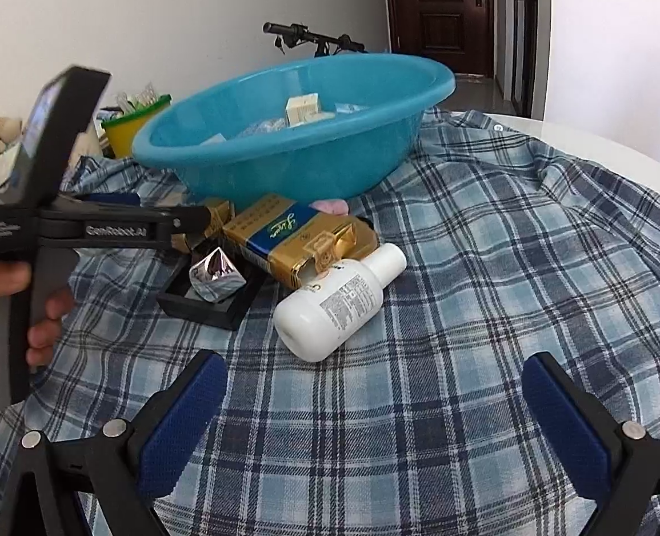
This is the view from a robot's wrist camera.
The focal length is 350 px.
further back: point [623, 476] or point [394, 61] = point [394, 61]
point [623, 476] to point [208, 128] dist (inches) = 20
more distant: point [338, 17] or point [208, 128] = point [338, 17]
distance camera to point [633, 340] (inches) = 6
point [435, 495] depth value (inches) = 5
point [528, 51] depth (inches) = 76
